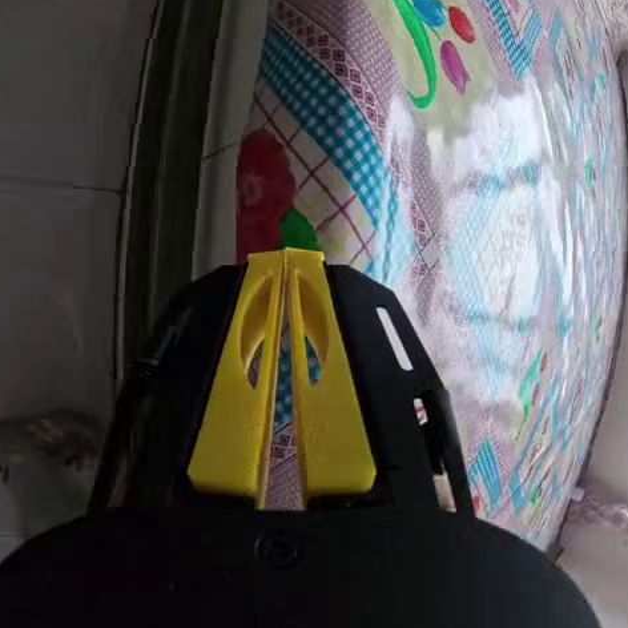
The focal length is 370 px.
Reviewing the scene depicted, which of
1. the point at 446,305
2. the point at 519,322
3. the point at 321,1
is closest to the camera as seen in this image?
the point at 321,1

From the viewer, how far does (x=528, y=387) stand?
568 millimetres

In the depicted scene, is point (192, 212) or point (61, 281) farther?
point (61, 281)

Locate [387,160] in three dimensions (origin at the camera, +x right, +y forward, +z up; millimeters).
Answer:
(57, 264, 115)

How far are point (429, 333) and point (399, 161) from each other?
152mm

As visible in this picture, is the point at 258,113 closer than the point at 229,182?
Yes

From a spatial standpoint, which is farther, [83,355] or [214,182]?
[83,355]

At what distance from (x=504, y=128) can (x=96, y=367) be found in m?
1.067

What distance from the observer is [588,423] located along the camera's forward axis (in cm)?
132.6

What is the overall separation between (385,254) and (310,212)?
0.066 metres

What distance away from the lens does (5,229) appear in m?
0.701

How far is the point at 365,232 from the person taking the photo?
26.0cm

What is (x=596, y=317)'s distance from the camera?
993 mm

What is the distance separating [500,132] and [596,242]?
0.738 metres

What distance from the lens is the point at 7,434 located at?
75.3 centimetres

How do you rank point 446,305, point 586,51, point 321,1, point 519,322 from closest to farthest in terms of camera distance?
point 321,1 → point 446,305 → point 519,322 → point 586,51

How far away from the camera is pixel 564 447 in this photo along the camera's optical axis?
3.311ft

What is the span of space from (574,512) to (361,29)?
8.326ft

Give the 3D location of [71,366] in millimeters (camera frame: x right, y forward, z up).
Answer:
(-650, 880, -160)

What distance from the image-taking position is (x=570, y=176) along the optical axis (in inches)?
23.78

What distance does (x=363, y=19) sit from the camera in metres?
0.231

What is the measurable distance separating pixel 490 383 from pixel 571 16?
1.026m

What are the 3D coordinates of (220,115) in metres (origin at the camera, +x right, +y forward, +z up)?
(-0.110, 0.388, 0.232)
